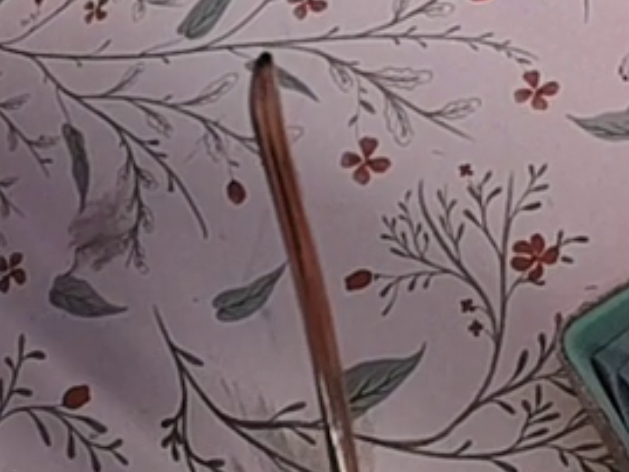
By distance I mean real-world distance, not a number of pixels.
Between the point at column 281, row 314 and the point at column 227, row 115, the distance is 6.9 centimeters.
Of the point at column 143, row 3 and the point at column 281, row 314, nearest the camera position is the point at column 281, row 314.
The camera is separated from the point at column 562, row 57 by 22.4 centimeters.
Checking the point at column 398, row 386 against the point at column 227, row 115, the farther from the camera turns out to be the point at column 227, row 115.
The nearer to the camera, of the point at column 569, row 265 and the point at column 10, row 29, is the point at column 569, row 265.
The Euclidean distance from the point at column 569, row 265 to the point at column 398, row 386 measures 5.7 centimeters.
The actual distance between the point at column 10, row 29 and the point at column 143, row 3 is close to 6.5 centimeters.
